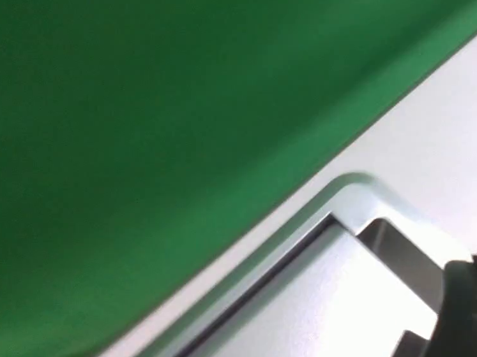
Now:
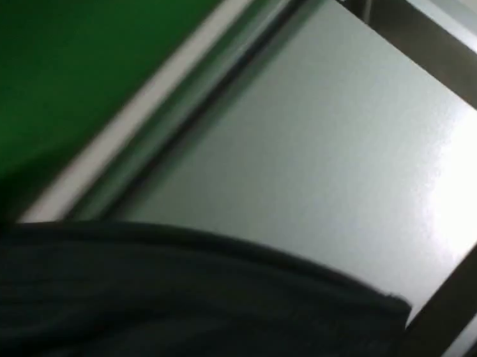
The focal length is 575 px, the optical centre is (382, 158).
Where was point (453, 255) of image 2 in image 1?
out of view
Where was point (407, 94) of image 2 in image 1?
[407, 328]
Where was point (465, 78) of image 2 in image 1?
hidden
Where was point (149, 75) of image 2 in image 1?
[176, 287]
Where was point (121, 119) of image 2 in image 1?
[143, 327]
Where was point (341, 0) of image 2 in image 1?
[356, 234]
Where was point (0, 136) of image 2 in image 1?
[36, 341]
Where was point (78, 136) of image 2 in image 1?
[101, 341]
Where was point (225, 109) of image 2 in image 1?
[241, 327]
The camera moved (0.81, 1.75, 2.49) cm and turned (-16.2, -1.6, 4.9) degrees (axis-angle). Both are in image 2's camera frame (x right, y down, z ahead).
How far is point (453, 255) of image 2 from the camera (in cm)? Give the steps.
In image 1: out of view, so can't triangulate
Estimated depth ≈ 14.9 cm
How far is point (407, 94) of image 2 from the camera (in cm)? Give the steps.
In image 1: (407, 328)
Lens distortion: small
Without the rotation = (407, 328) rotated by (16.2, 1.6, -4.9) degrees = (429, 158)
Disparity in y = 158 - 94 = 64 px
Pixels from centre = 158 - 158 = 0 px
Depth = (focal length · move down - pixels from centre · move ahead) / disparity = (575 · 1.75 - 0 · 2.49) / 64 = (1006.25 - 0) / 64 = 1006.25 / 64 = 15.7 cm
